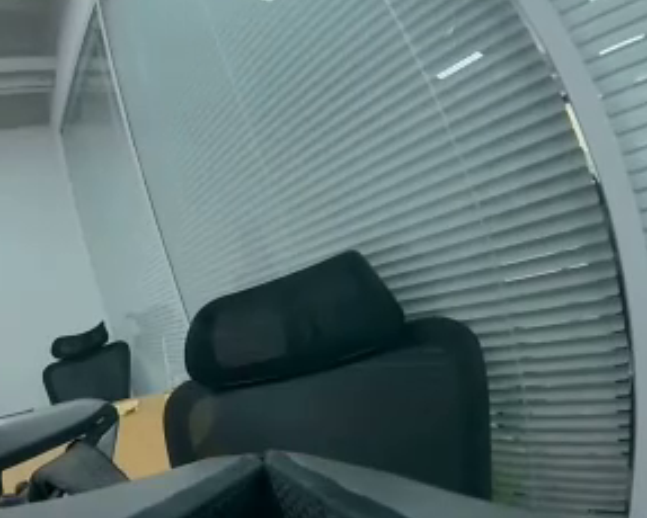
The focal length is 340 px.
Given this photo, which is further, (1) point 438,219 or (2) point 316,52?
(2) point 316,52

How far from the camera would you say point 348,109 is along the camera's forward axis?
0.552 metres

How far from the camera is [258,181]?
0.718 metres

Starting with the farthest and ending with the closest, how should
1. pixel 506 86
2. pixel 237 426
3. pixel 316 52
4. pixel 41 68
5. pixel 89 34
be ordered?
pixel 41 68
pixel 89 34
pixel 316 52
pixel 237 426
pixel 506 86

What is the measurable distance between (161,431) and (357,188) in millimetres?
688

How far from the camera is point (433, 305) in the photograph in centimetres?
53.1

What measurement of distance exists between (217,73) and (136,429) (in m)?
0.913

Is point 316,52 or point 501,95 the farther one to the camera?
point 316,52

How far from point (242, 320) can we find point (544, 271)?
0.459m

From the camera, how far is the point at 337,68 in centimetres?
54.5

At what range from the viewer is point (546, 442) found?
44.6cm

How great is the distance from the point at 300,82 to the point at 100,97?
43.98 inches

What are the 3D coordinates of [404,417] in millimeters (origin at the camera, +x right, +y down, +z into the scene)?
(115, 214, 436)

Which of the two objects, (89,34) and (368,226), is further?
(89,34)

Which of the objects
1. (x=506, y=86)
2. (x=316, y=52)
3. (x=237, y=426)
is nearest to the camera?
(x=506, y=86)

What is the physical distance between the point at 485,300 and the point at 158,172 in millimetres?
947

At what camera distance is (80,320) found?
1648 millimetres

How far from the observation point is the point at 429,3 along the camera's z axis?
429mm

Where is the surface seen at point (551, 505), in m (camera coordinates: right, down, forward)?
(0.394, 0.397, 0.444)

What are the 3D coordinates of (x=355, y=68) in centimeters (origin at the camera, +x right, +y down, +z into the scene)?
(5.7, -31.1, 52.6)

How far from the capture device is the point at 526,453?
46.8 cm

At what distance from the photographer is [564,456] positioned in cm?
42.8

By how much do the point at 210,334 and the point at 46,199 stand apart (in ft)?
6.414
